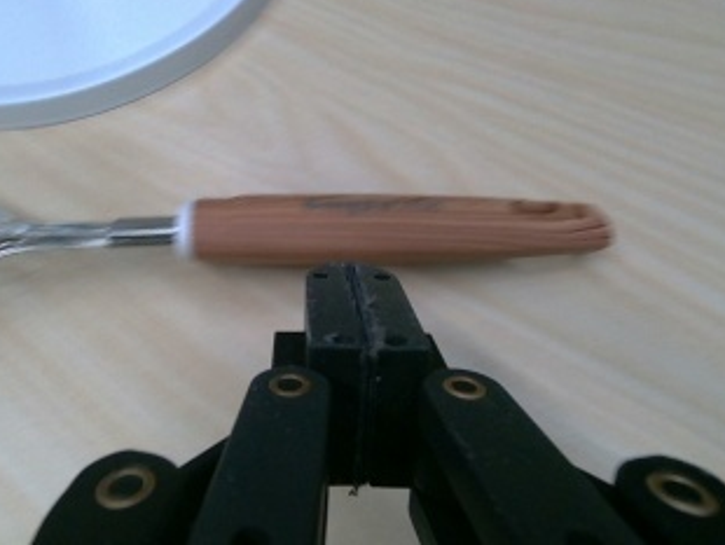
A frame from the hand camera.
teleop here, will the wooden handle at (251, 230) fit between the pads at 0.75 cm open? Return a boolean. False
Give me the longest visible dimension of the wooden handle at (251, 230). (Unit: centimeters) It's about 12.0 cm long.
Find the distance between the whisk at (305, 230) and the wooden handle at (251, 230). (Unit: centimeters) It's about 1.5 cm.
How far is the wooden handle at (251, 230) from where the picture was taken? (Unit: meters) Approximately 0.141 m.
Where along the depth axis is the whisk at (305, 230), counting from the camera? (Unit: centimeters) That's 14.1 cm.
